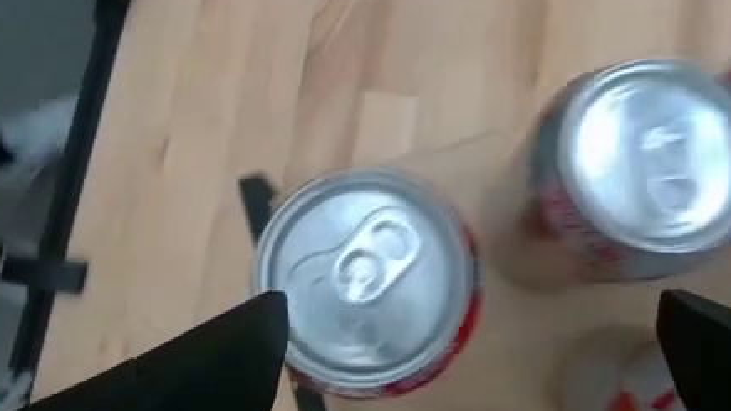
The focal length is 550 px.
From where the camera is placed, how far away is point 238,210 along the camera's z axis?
1.389ft

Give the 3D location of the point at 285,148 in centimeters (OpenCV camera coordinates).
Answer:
(-6.0, -4.4, 43.0)

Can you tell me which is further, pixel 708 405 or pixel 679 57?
pixel 679 57

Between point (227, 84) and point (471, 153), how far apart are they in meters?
0.200

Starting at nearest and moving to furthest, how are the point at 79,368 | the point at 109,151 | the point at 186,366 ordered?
the point at 186,366 < the point at 79,368 < the point at 109,151

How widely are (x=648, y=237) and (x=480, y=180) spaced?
28.4 centimetres

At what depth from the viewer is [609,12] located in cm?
43.0

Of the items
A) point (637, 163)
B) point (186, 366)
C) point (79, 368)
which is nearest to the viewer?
point (186, 366)

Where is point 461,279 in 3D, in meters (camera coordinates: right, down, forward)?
(0.024, 0.018, 0.131)

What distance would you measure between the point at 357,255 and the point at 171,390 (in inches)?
2.74

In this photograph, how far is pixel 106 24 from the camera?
1.508ft

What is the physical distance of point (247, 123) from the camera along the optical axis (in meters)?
0.436

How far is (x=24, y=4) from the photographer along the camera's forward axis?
143.8cm

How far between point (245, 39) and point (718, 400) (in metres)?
0.431

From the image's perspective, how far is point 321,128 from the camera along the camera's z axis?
431mm

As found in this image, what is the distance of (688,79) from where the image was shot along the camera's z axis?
14.0cm

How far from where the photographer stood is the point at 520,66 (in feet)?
1.402

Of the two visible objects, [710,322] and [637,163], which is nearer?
[710,322]

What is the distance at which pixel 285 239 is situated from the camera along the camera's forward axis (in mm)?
138

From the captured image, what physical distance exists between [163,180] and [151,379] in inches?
15.17

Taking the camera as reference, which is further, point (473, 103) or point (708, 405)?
point (473, 103)

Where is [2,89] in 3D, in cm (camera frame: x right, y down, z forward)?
(-85.4, -27.3, 139.1)
